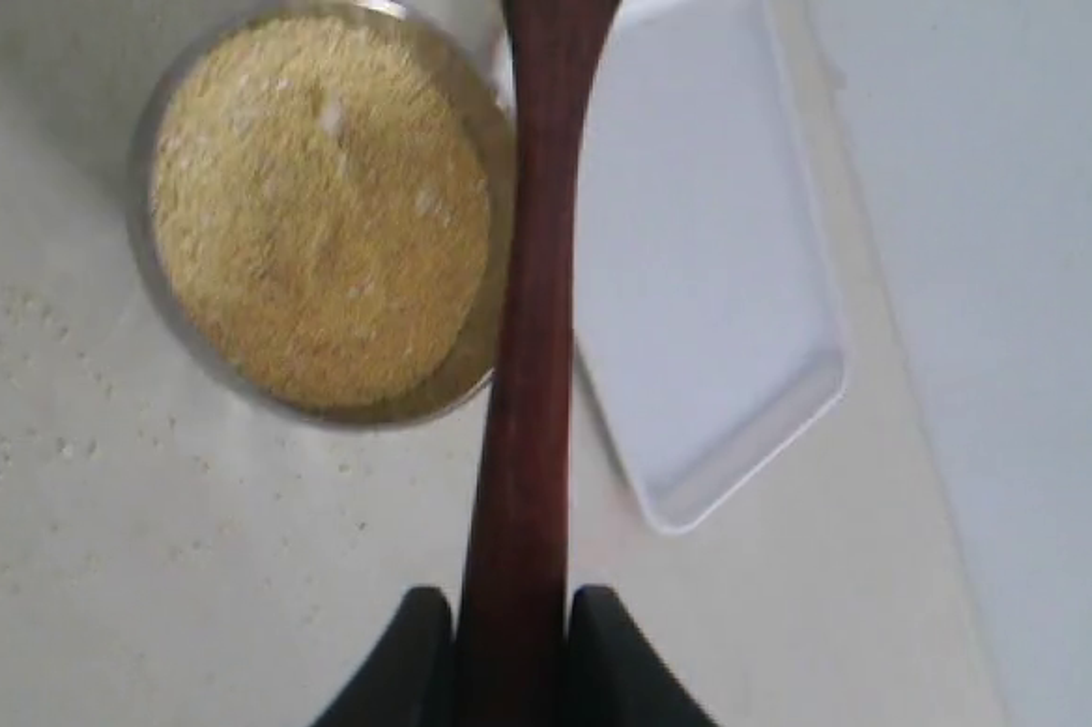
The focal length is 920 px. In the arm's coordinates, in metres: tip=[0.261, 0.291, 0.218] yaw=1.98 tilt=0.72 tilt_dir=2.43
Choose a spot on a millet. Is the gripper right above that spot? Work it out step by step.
Millet: pixel (320, 204)
Where the gripper would land: (62, 465)
Gap right in the image ≈ 0.070 m
Gap up in the image ≈ 0.086 m
Image right, in the arm's axes = (cos(yaw), sin(yaw)) = (cos(1.98), sin(1.98)) = (-0.398, 0.917)
Image up, in the arm's axes = (-sin(yaw), cos(yaw)) = (-0.917, -0.398)
Move = gap right * image right + gap up * image up = 0.070 * (-0.398, 0.917) + 0.086 * (-0.917, -0.398) = (-0.107, 0.030) m
Goal = tip + move = (0.261, 0.291) + (-0.107, 0.030) = (0.154, 0.321) m
Distance to move = sqrt((-0.107)^2 + 0.030^2) = 0.111 m
Lined up (within 0.02 m)? 0.111 >= 0.02, so no
